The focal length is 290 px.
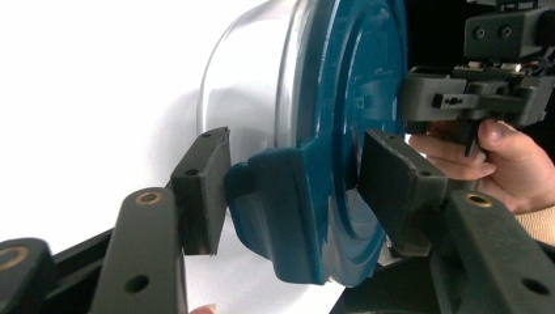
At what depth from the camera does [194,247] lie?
0.083 m

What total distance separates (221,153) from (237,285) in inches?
3.38

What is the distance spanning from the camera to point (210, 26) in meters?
0.193

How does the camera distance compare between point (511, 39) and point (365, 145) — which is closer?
point (365, 145)

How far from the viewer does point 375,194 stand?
0.102 meters

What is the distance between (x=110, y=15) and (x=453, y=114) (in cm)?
19.7

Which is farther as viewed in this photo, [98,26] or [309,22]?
[98,26]

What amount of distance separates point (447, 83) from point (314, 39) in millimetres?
102

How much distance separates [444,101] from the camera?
154 mm

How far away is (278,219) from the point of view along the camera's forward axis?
9.6 cm

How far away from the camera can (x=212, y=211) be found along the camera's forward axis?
0.279 feet

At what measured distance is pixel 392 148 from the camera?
92 millimetres

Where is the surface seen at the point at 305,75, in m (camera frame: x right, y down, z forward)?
(0.009, -0.027, 0.095)

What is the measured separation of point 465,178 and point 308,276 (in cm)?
18.9

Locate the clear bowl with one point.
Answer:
(249, 79)

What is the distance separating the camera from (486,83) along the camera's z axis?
0.551ft

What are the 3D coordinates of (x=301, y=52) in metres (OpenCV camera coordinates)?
(0.008, -0.035, 0.096)

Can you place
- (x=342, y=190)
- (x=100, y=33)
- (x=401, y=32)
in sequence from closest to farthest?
(x=342, y=190) < (x=100, y=33) < (x=401, y=32)
